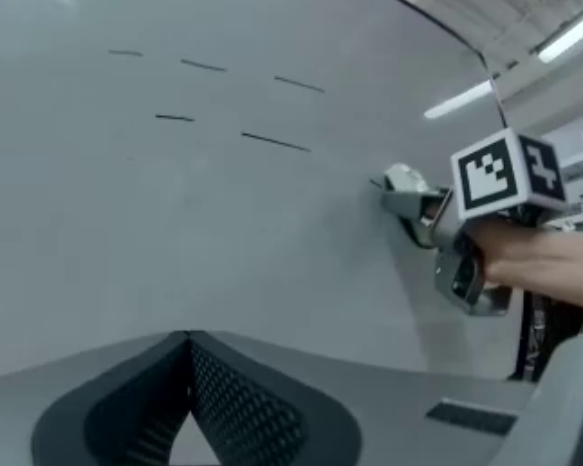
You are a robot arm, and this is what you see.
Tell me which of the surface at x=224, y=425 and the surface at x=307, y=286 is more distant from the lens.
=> the surface at x=307, y=286
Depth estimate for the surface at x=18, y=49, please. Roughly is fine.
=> 18 centimetres
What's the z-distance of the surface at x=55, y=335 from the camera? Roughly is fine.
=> 20 centimetres
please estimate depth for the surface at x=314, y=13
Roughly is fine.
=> 40 centimetres
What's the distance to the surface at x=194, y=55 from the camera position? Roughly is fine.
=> 29 centimetres
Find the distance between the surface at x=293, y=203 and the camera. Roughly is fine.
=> 34 centimetres
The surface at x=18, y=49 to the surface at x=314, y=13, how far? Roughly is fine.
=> 47 centimetres
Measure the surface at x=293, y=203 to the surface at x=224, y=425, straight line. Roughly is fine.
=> 27 centimetres
